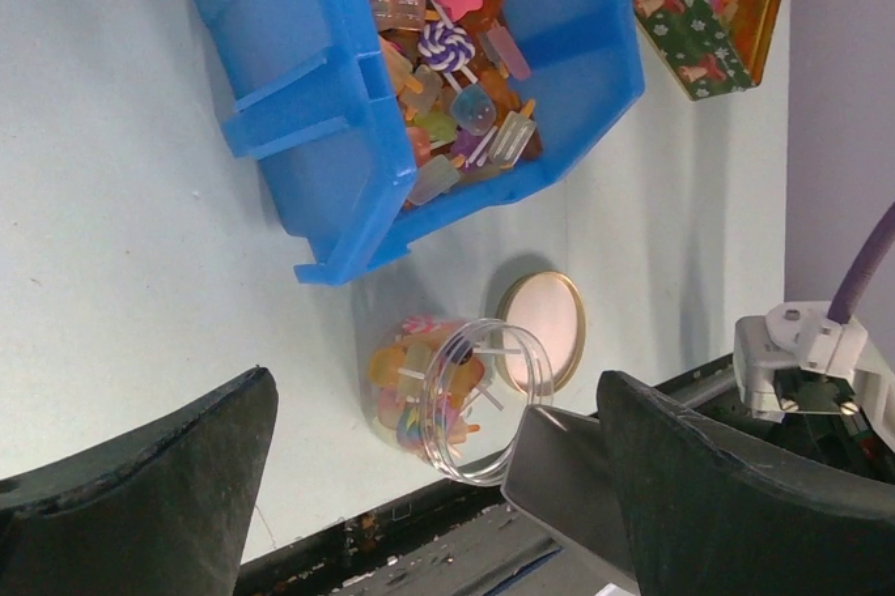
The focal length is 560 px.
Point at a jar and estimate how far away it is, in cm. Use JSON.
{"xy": [450, 399], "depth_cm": 28.6}
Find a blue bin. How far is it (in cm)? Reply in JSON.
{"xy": [315, 123], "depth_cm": 18.4}
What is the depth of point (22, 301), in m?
0.203
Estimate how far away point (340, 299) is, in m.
0.289
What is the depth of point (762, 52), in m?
0.485
